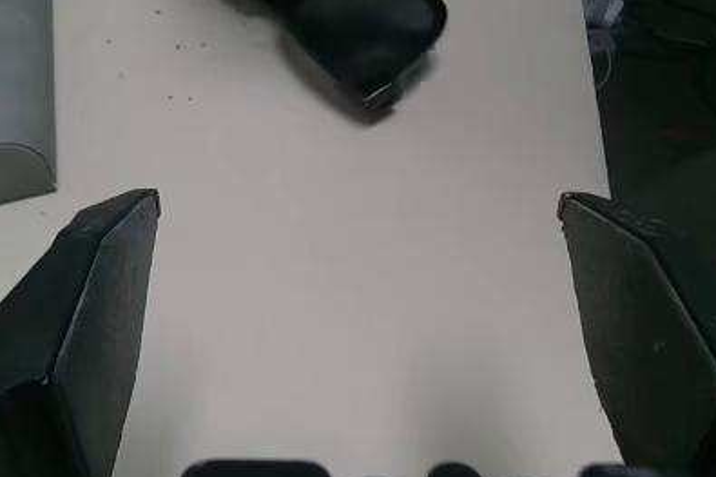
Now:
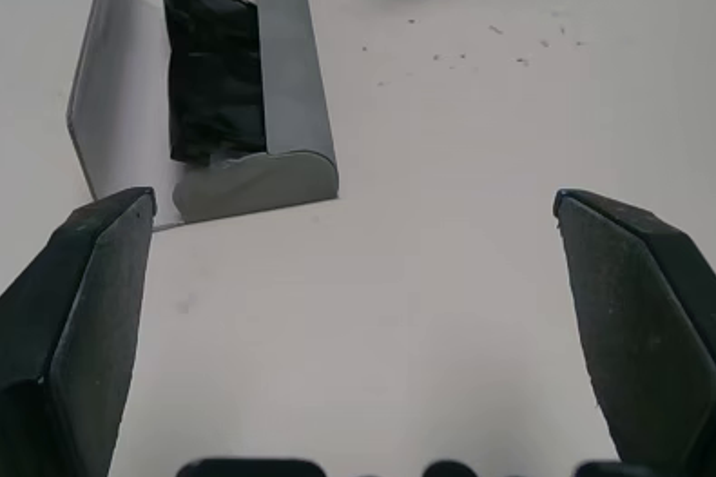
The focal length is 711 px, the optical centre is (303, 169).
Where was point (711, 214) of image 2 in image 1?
[411, 183]
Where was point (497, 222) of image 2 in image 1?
[214, 204]
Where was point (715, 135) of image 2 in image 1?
[423, 110]
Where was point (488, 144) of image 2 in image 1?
[215, 129]
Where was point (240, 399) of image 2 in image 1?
out of view
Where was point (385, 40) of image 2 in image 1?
[127, 33]
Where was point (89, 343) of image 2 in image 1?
on the gripper
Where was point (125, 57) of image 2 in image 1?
out of view
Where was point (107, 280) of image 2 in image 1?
on the gripper
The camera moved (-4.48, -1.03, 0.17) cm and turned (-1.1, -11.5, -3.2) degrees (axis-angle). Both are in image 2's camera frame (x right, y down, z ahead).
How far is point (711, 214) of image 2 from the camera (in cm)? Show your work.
Same point in image 1: (411, 183)
Lens distortion: small
With the camera's turn undone = (411, 183) rotated by (1.1, 11.5, 3.2) degrees = (563, 180)
Shift in x = 563 - 711 = -148 px
Pixels from centre = 563 - 303 = 260 px
Depth = (focal length * move right - pixels from centre * move ahead) / shift = (711 * (-4.48) - 260 * 0.17) / (-148) = (-3185.28 - 44.2) / (-148) = -3229.48 / (-148) = 21.8 cm
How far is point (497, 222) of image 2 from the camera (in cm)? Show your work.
Same point in image 1: (214, 204)
Lens distortion: small
With the camera's turn undone = (214, 204) rotated by (1.1, 11.5, 3.2) degrees = (356, 189)
Shift in x = 356 - 497 = -141 px
Pixels from centre = 356 - 303 = 53 px
Depth = (focal length * move right - pixels from centre * move ahead) / shift = (711 * (-4.48) - 53 * 0.17) / (-141) = (-3185.28 - 9.01) / (-141) = -3194.29 / (-141) = 22.7 cm
